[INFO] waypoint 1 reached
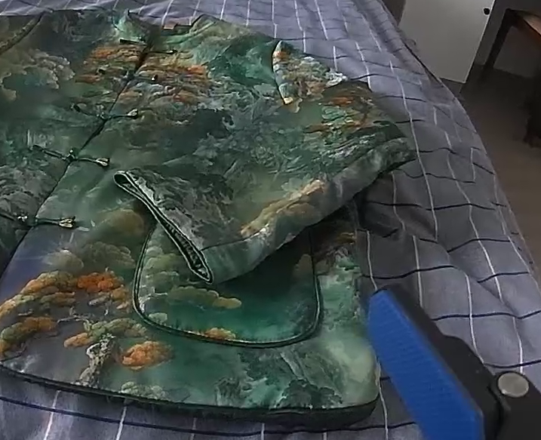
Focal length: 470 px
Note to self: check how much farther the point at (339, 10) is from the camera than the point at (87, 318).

67.2 cm

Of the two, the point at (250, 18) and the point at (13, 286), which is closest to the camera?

the point at (13, 286)

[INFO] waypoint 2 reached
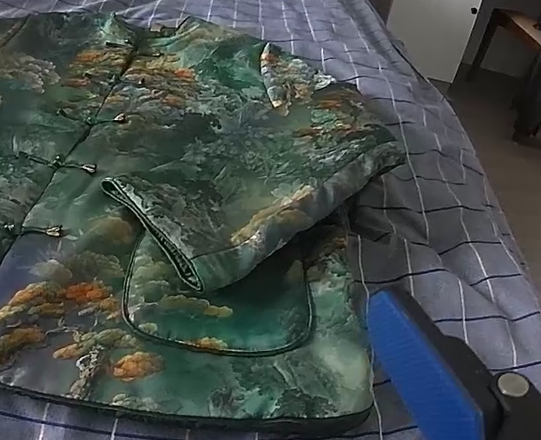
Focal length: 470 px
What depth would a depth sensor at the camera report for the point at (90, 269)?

33.0 cm

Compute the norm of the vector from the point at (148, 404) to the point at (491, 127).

224.7 cm

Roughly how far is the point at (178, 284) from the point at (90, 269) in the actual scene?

6.7 cm

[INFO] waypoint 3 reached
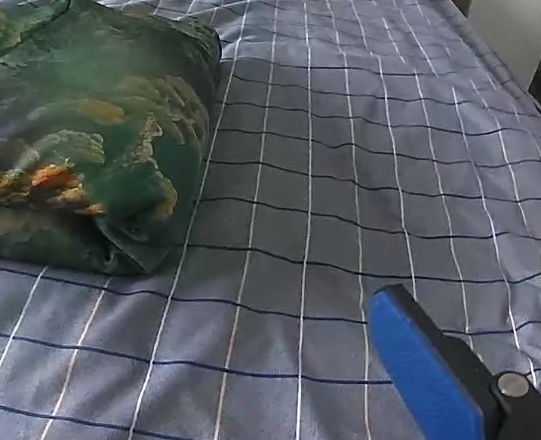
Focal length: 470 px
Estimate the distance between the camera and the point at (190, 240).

37.7 cm

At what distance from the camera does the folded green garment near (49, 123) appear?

28.9 cm

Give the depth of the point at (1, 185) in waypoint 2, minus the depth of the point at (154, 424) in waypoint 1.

6.6 cm

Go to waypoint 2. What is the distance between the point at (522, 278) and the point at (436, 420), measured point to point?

44.4 cm

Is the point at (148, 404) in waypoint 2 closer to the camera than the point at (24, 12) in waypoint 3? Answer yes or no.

yes

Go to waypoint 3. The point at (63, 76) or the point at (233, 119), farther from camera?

the point at (233, 119)

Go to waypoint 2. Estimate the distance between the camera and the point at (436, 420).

9.0 cm

